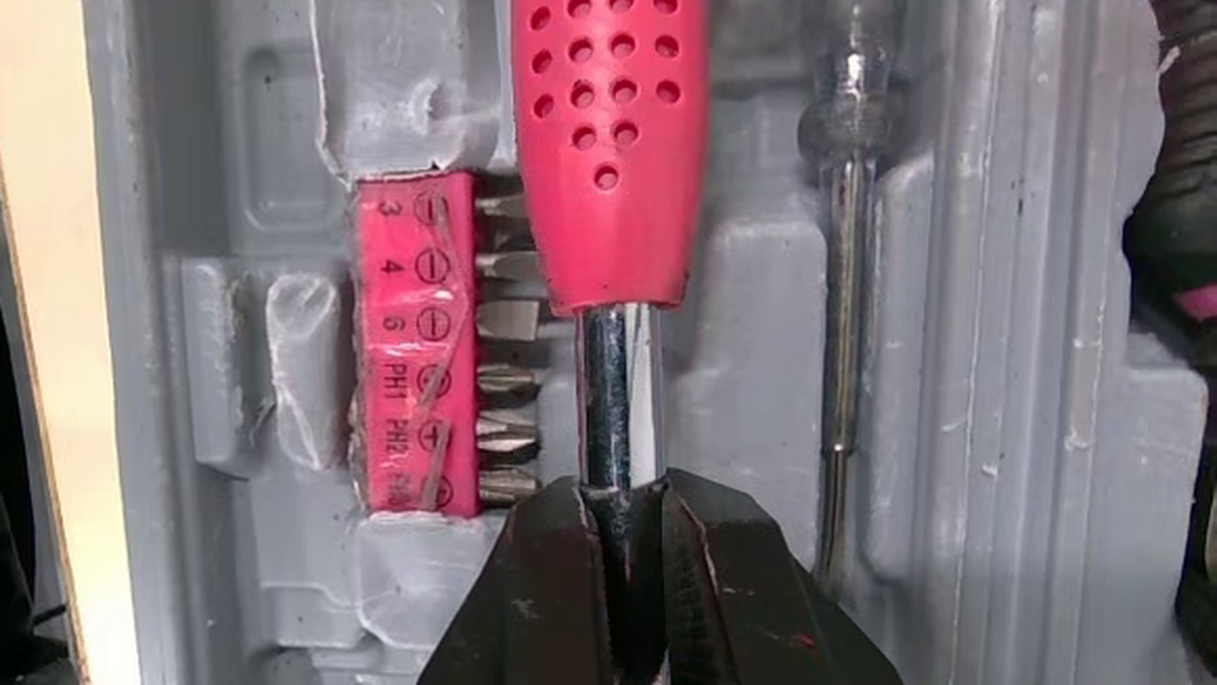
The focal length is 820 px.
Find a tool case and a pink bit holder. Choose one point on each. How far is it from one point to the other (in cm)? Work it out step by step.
Tool case: at (1050, 560), depth ≈ 9.8 cm
Pink bit holder: at (417, 350), depth ≈ 10.6 cm
Difference in the image plane ≈ 8.1 cm
Depth difference = 10.6 - 9.8 = 0.8 cm
Distance = √(difference in the image plane² + depth difference²) = √(8.1² + 0.8²) = 8.1 cm
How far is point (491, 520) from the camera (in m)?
0.110
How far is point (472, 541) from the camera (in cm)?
11.0
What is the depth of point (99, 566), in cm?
13.0
